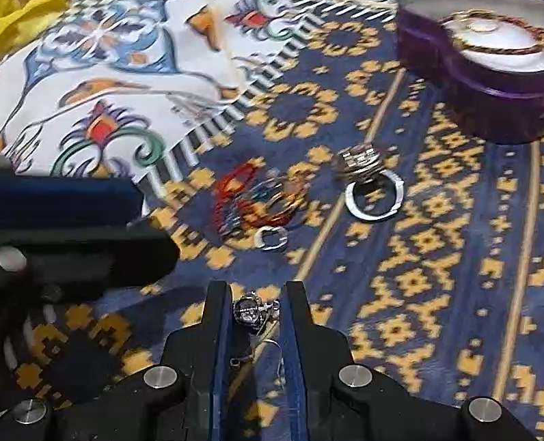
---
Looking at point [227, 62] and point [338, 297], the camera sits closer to point [338, 297].
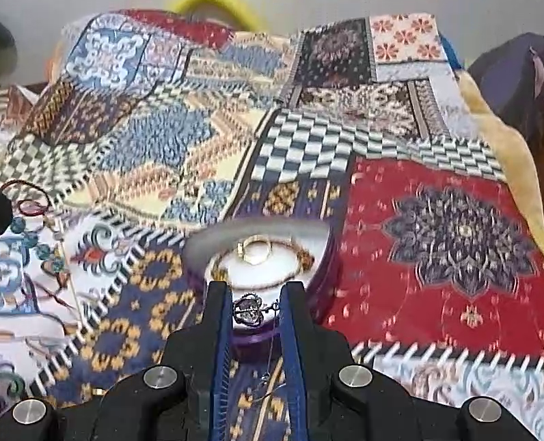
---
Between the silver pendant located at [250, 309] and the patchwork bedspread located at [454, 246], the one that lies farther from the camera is the patchwork bedspread.
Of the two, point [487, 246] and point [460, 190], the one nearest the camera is point [487, 246].
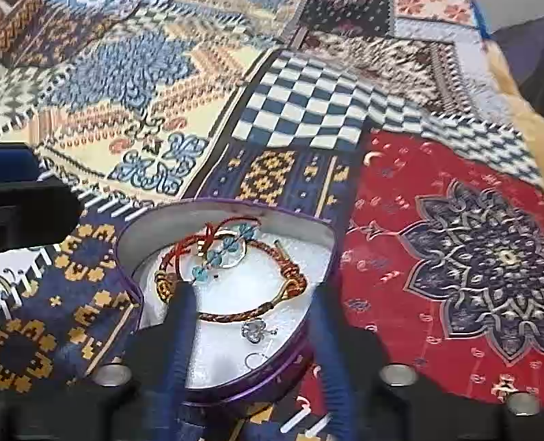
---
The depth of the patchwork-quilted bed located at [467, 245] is 20.8 cm.
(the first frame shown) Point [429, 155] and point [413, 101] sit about 3.6 cm from each other.
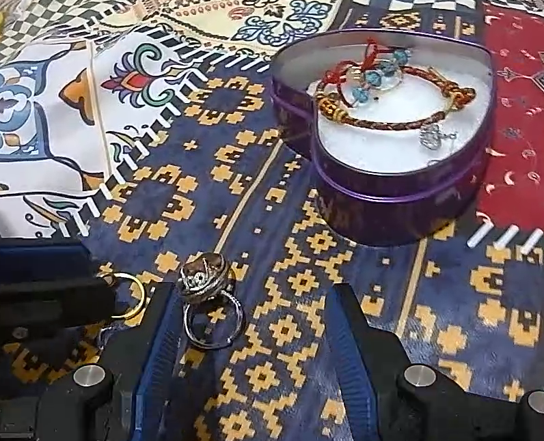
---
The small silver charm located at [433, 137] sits 14.6 cm from the camera.
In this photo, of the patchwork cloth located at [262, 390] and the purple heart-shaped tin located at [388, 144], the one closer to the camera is the patchwork cloth.
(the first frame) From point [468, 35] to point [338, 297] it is 14.5 cm.
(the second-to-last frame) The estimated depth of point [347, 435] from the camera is 6.9 cm.
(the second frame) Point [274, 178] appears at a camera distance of 37.1 cm.
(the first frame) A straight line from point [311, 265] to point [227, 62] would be 13.7 cm long.
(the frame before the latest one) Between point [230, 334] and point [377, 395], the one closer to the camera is point [377, 395].
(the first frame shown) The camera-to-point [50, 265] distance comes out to 8.7 cm.
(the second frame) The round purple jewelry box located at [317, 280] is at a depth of 23.8 cm.
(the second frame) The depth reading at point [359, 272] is 27.3 cm.
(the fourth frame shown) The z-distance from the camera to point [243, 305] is 14.4 cm.
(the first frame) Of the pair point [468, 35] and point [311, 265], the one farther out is point [468, 35].
